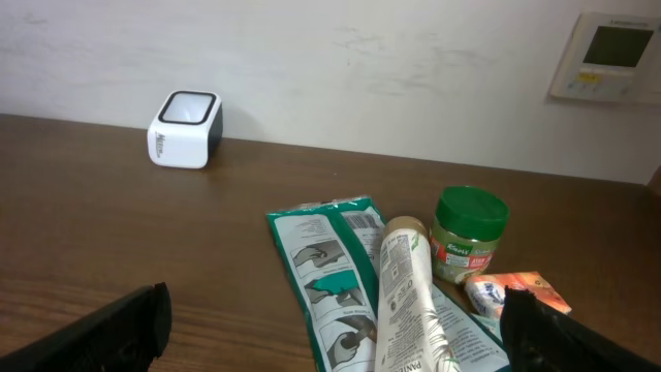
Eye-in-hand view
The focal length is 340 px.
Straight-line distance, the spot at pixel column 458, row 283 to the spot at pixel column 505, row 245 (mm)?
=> I get 119 mm.
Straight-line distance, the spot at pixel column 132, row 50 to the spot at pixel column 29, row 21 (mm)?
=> I get 177 mm.
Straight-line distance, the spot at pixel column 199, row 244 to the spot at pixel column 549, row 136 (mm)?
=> I get 592 mm.
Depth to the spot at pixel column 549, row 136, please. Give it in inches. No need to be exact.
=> About 23 in from the camera.
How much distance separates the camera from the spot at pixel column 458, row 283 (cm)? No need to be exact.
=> It's about 34 cm away.
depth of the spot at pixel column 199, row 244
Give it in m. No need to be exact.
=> The spot at pixel column 199, row 244 sits about 0.37 m away.
